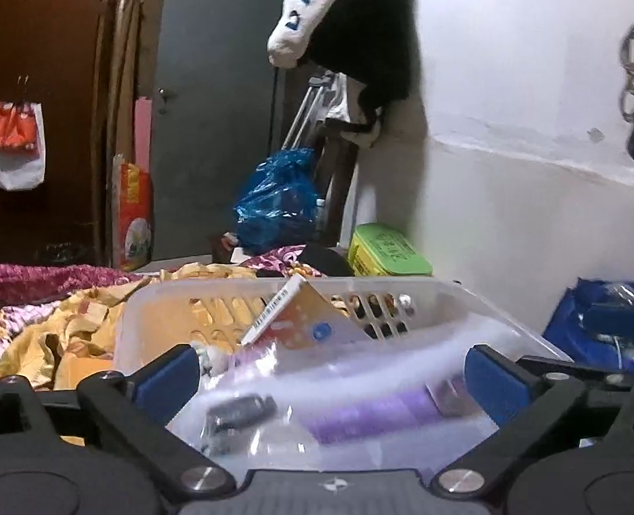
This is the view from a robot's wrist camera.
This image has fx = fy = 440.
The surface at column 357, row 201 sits 1638 millimetres from the camera.
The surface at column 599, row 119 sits 703 millimetres from the camera.
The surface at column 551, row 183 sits 834 millimetres from the camera.
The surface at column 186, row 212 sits 2575 millimetres from the camera.
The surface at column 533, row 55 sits 839 millimetres from the camera.
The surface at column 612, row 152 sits 685 millimetres from the camera.
